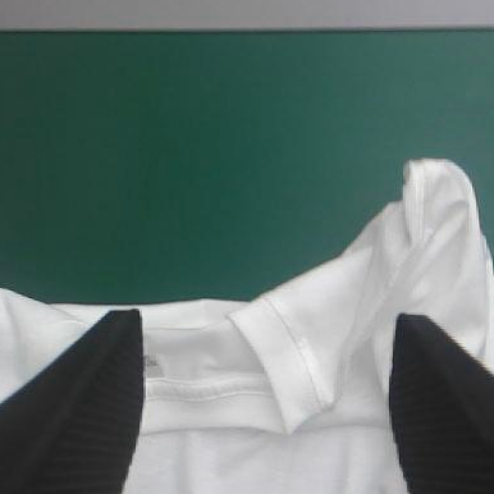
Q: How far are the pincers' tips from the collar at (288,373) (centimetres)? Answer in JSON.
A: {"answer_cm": 20.0}
